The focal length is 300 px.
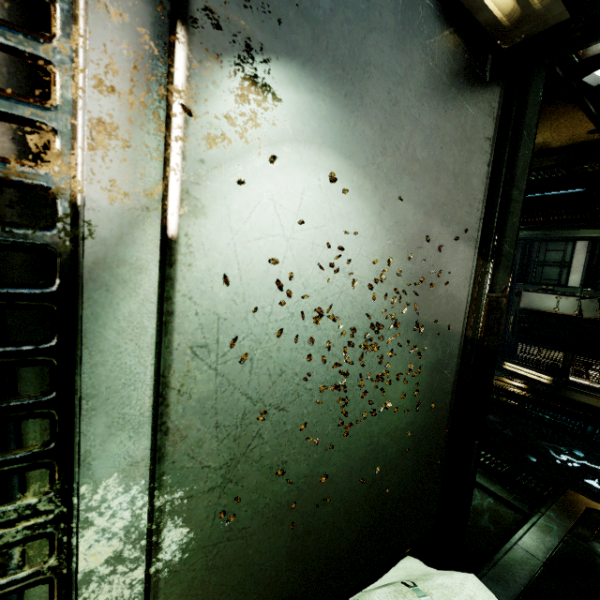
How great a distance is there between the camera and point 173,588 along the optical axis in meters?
0.94

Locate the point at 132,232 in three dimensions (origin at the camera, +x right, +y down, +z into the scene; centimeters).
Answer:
(-40, -16, 71)

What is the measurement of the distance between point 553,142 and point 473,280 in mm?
3030

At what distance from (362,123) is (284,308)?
2.38ft

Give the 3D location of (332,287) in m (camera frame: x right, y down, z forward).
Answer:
(0.12, -0.05, 1.11)

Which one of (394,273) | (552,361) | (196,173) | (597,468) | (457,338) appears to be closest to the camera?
(196,173)

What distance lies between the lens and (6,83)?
0.58 metres

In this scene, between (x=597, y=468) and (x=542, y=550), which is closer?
(x=542, y=550)

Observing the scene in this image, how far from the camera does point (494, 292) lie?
1847mm

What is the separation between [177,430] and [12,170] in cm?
73

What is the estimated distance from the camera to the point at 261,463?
41.4 inches

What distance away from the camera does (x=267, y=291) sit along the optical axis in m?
0.97

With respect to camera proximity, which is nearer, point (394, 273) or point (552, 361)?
point (394, 273)

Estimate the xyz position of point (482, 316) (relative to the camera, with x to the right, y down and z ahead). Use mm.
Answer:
(1097, 99, 1805)

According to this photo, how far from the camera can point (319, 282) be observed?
108cm

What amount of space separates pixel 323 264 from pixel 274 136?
437 millimetres

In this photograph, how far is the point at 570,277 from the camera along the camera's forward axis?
31.5ft

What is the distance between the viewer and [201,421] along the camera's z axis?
904 millimetres

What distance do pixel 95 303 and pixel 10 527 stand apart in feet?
1.79

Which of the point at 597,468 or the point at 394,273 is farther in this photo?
the point at 597,468

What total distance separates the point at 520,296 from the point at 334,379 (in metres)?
12.3

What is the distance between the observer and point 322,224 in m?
1.05

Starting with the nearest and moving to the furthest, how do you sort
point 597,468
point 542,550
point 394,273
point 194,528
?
point 194,528
point 394,273
point 542,550
point 597,468
